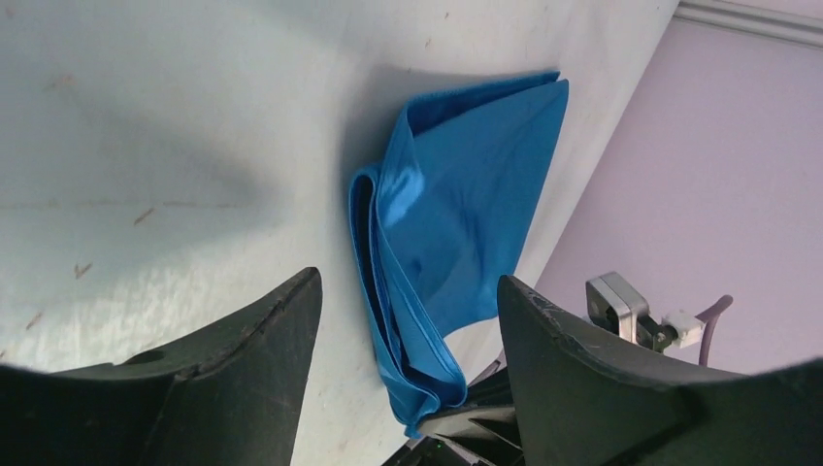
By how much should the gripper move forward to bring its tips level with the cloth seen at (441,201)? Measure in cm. About 9.7 centimetres
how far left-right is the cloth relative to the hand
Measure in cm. Right by 1.9 centimetres
